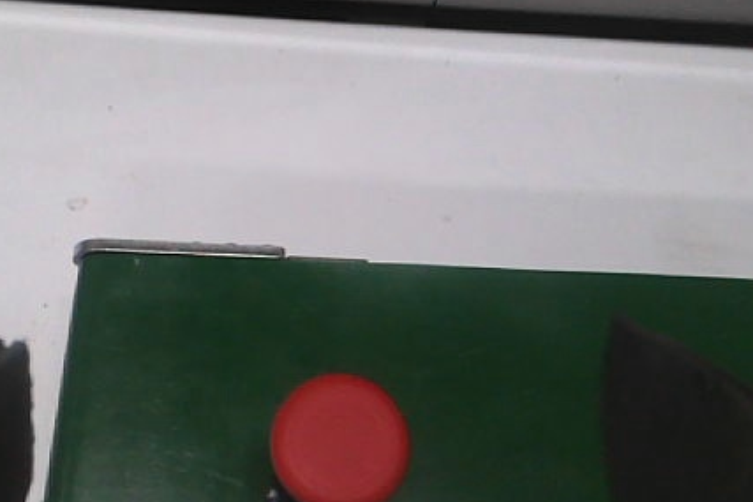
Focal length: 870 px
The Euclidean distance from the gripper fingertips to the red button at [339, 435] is 0.135 m.
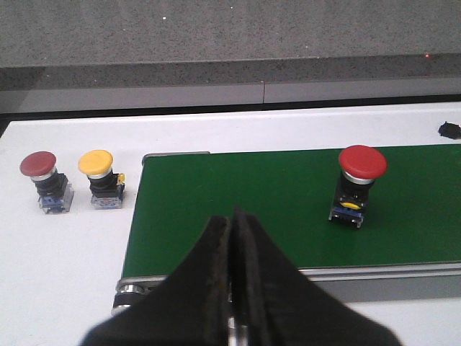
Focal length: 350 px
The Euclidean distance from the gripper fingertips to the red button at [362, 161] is 0.228 m.
